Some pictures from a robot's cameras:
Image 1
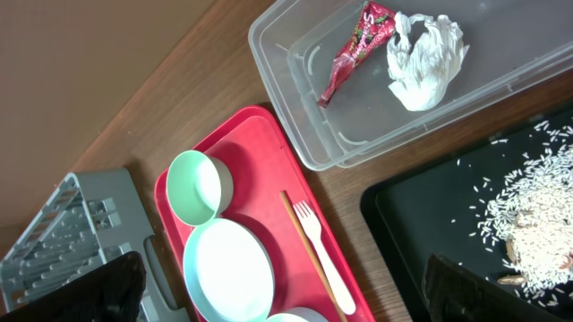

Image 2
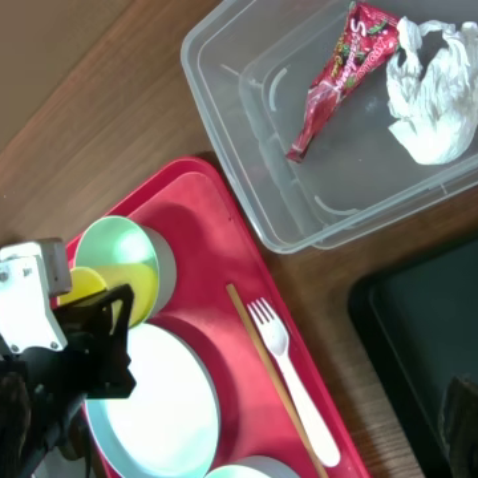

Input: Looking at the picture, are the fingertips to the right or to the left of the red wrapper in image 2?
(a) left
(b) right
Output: a
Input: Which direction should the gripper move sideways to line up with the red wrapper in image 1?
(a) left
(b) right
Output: b
